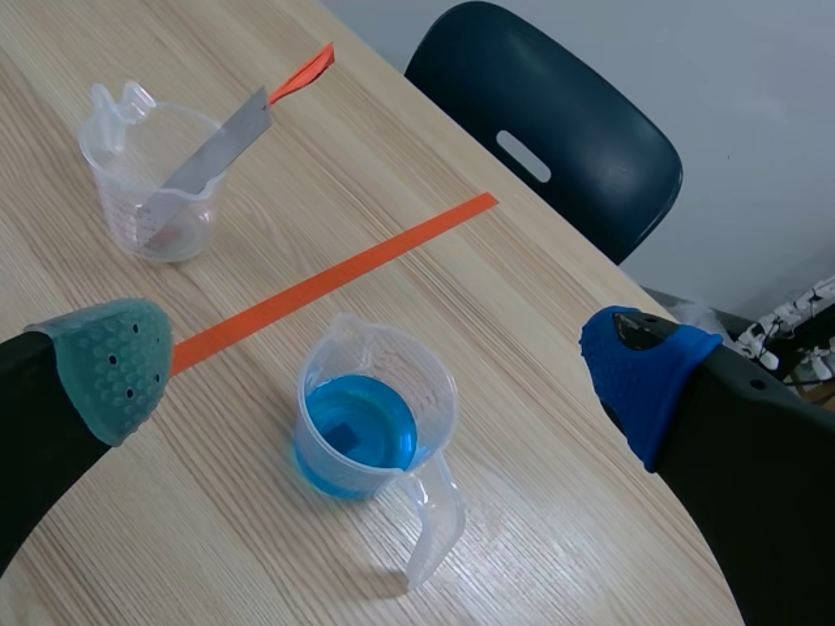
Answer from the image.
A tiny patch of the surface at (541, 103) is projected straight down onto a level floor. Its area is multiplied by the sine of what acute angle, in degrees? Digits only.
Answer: 14
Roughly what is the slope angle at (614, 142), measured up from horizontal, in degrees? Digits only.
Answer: 49
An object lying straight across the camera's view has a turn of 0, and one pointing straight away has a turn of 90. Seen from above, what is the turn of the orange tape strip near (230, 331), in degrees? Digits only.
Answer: 45
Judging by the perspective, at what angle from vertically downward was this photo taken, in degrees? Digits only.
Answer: 40
